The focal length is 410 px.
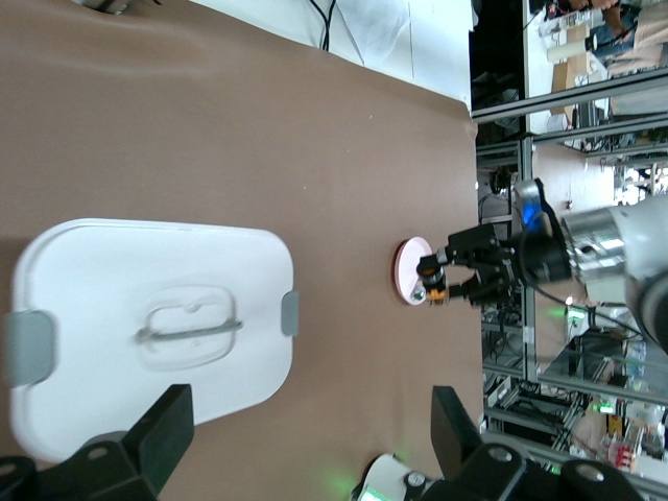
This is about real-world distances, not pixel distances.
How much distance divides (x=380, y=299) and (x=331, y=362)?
0.216m

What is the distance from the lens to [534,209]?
18.58 inches

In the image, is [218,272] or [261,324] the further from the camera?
[261,324]

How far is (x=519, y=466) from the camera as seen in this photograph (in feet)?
0.330

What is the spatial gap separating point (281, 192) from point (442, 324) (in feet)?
2.382

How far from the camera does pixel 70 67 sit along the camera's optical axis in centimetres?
50.8

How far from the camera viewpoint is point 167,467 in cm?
13.0

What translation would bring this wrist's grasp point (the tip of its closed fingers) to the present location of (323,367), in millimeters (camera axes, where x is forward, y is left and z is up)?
(696, 20, -178)

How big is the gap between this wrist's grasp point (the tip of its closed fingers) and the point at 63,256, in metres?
0.328

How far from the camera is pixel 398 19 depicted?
1.040 meters

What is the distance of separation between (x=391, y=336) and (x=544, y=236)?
63.9 cm

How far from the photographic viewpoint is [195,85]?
2.080ft

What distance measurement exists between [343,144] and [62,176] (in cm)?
55.5

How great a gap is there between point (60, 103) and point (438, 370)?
3.687 ft

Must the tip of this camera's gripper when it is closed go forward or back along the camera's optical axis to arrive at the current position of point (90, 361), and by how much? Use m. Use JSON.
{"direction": "forward", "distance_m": 0.228}

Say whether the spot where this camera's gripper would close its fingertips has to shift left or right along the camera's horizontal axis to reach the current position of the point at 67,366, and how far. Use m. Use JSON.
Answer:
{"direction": "left", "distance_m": 0.244}

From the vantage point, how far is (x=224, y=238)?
1.667 ft

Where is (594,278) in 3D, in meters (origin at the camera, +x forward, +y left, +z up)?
(0.446, -0.286, -0.026)

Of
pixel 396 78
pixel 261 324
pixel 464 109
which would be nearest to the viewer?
pixel 261 324

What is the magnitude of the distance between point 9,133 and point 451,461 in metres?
0.576

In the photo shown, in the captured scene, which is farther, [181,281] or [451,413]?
[181,281]

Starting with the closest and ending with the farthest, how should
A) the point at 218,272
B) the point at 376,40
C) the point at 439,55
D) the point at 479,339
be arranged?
the point at 218,272 < the point at 376,40 < the point at 439,55 < the point at 479,339

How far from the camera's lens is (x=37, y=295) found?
0.361m

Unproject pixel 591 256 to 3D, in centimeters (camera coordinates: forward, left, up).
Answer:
(43.5, -27.5, -0.1)

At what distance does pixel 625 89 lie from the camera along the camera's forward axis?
111.4 centimetres

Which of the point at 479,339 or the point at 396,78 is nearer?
the point at 396,78

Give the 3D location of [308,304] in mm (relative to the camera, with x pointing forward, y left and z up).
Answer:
(826, 59, -100)
